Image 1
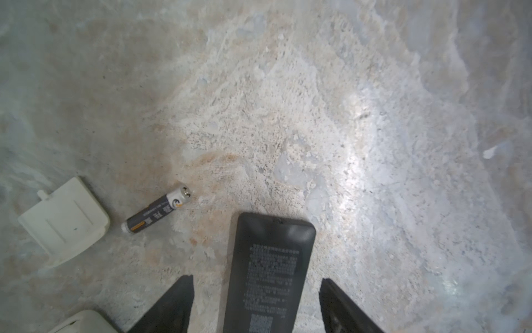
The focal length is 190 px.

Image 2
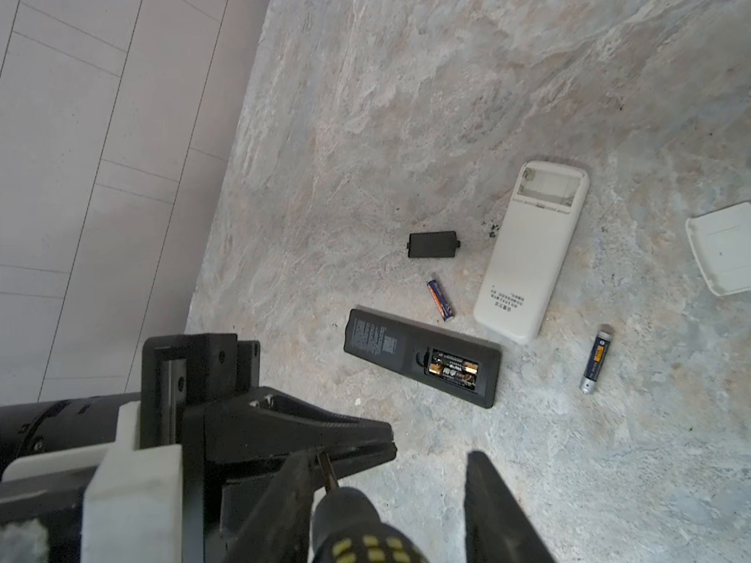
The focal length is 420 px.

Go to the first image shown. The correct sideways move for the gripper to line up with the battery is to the left.
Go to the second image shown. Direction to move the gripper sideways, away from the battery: left.
